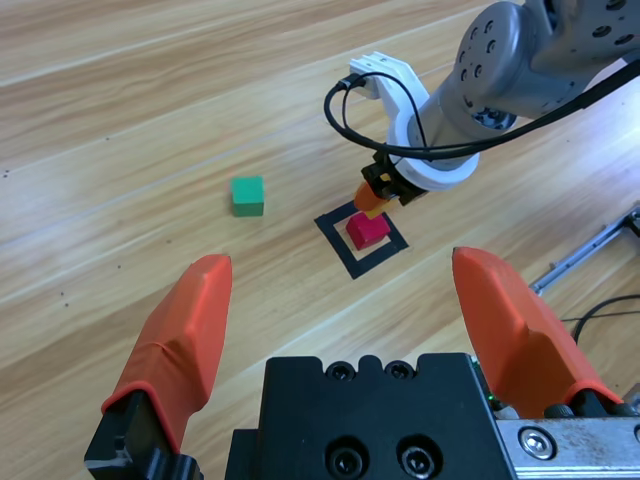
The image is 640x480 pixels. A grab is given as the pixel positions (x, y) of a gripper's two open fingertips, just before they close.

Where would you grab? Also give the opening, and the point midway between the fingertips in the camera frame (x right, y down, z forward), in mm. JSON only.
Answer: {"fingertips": [[225, 202], [269, 200]], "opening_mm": 60, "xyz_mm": [-99, -58, 548]}

